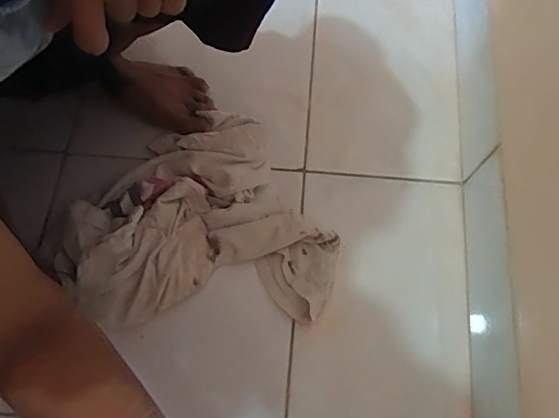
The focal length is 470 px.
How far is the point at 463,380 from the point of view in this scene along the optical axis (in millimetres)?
498

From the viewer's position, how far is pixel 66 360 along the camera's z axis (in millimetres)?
330

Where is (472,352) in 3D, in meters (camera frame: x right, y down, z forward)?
(0.205, 0.153, 0.503)

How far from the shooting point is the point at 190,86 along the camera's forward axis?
61.4 centimetres

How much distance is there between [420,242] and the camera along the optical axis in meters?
0.564

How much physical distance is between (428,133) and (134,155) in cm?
38.1

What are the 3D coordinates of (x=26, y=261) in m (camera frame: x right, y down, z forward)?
(-0.177, 0.037, 0.332)

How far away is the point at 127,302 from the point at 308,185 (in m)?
0.249

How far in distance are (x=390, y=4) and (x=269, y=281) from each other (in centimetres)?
44.5

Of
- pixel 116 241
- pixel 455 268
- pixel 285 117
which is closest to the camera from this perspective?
pixel 116 241

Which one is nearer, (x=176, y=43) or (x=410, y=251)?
(x=410, y=251)

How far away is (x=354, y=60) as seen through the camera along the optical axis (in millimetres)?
655

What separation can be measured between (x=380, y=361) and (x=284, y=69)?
1.282 ft

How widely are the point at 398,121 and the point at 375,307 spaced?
0.243m

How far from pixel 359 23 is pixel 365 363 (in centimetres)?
46.6

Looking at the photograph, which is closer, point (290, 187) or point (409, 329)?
point (409, 329)

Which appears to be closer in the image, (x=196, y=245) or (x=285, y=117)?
(x=196, y=245)

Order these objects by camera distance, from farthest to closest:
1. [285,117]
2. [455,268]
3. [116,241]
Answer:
1. [285,117]
2. [455,268]
3. [116,241]

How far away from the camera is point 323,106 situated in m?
0.623

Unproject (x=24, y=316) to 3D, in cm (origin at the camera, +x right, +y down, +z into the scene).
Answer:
(-17.4, 7.3, 32.3)

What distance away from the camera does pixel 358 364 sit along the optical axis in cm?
50.8

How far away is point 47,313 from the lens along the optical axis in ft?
1.094

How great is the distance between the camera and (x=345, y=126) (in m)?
0.613
